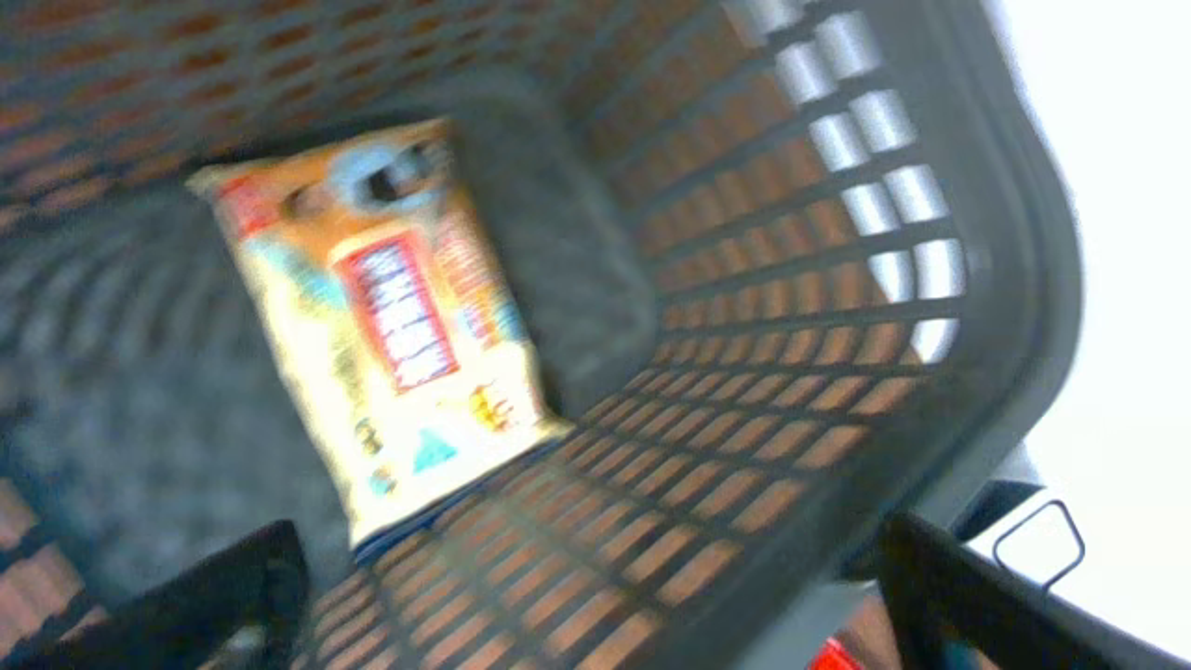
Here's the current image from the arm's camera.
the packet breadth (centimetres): 13.8
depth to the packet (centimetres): 34.6
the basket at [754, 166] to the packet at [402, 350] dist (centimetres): 22.0
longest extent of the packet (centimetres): 21.1
